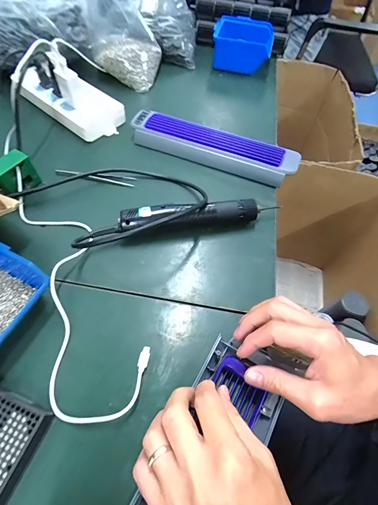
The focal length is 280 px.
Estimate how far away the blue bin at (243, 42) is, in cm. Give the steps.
Opposite edges: (213, 39), (274, 39)
True size parallel to the image plane: about 14.2 cm
Size in pixels = 274 - 213 = 61 px
Distance = focal length * true size / size in pixels = 280 * 14.2 / 61 = 65.2 cm
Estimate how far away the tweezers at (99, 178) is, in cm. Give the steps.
Opposite edges: (55, 173), (135, 181)
True size parallel to the image plane: about 13.2 cm
Size in pixels = sqrt((135 - 55)^2 + (181 - 173)^2) = 80 px
Distance = focal length * true size / size in pixels = 280 * 13.2 / 80 = 46.2 cm
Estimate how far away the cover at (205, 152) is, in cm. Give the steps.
Opposite edges: (131, 121), (295, 173)
True size parallel to the image plane: about 30.2 cm
Size in pixels = sqrt((295 - 131)^2 + (173 - 121)^2) = 172 px
Distance = focal length * true size / size in pixels = 280 * 30.2 / 172 = 49.2 cm
